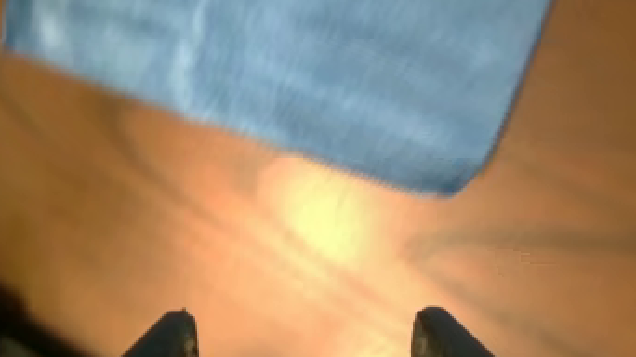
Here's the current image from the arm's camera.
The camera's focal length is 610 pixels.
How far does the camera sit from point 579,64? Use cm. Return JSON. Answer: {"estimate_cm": 23.8}
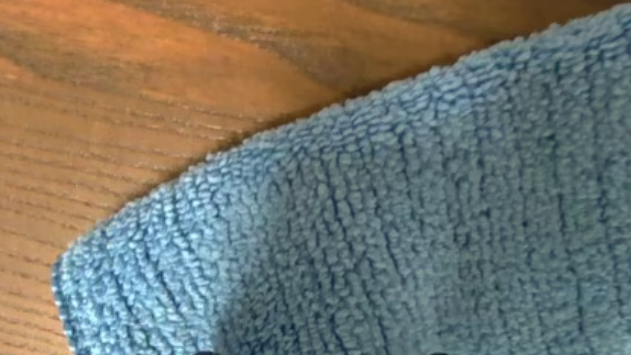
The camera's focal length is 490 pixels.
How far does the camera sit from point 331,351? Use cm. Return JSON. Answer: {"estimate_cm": 10.1}
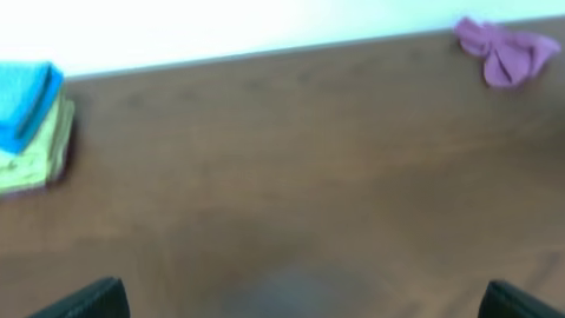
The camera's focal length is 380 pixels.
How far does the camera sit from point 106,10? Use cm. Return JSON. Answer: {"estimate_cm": 64.6}
